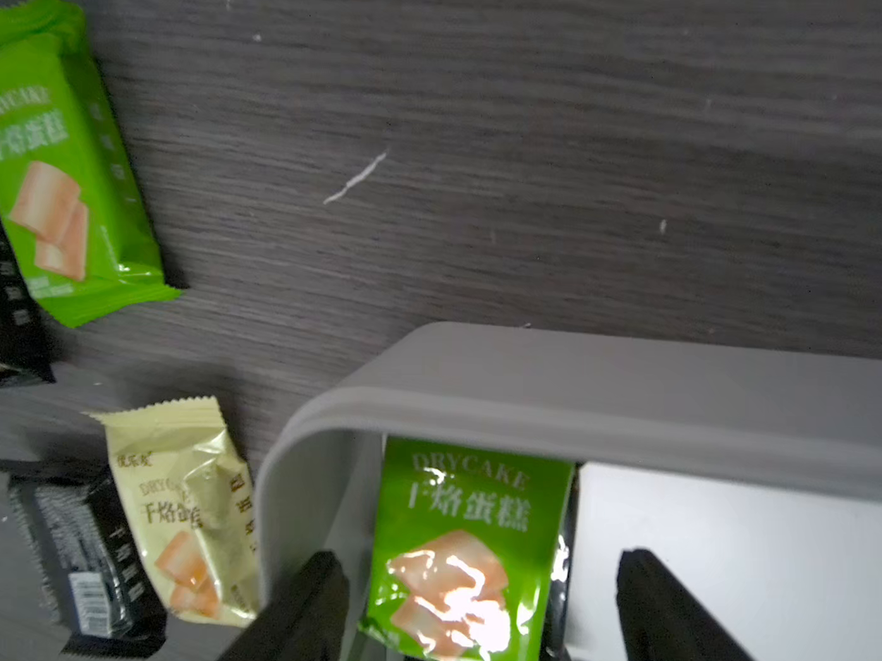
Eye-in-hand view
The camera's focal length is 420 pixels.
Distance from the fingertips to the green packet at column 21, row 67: seven inches.
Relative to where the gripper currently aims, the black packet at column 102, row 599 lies five inches to the left and three inches down.
